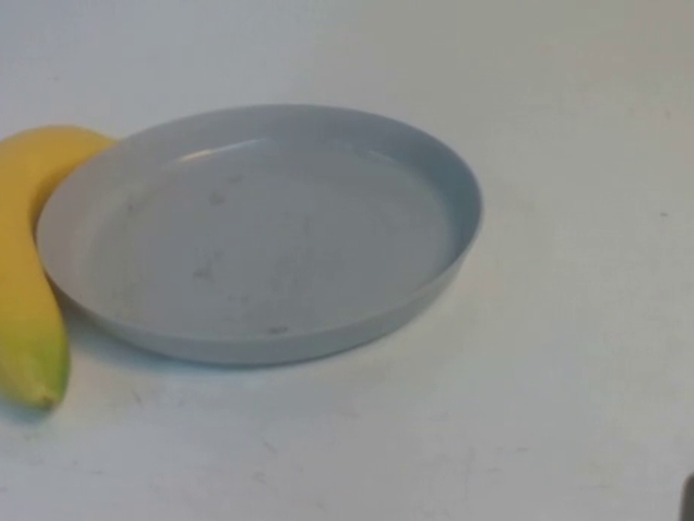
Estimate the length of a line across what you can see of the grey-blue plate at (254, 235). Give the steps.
Actual span ≈ 16.4 cm
Edge pixels: (38, 235), (473, 235)
Span in the image = 473 − 38 = 435 px
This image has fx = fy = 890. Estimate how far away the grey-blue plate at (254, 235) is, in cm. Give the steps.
Depth = focal length × actual span ÷ span in the image = 890 × 16.4 ÷ 435 = 33.6 cm
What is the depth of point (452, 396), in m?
0.302
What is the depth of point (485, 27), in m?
0.537
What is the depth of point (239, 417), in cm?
29.4
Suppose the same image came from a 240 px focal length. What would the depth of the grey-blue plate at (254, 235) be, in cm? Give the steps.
Depth = focal length × actual span ÷ span in the image = 240 × 16.4 ÷ 435 = 9.0 cm
